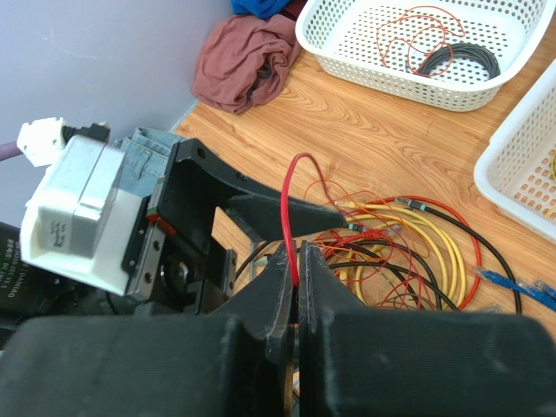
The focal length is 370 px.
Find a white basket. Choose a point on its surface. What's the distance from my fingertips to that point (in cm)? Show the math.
Where the fingertips would meet: pixel (294, 250), depth ≈ 14.9 cm
White basket: pixel (505, 24), depth ≈ 59.3 cm
Forward = object depth - fingertip depth = 59.3 - 14.9 = 44.4 cm
Right of the fingertips ≈ 33.7 cm
Down from the fingertips ≈ -31.1 cm
Straight-line distance = √(forward² + right² + down²) = √(44.4² + 33.7² + (-31.1)²) = 63.8 cm
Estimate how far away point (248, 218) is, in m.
0.271
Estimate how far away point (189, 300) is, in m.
0.224
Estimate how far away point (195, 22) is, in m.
0.701
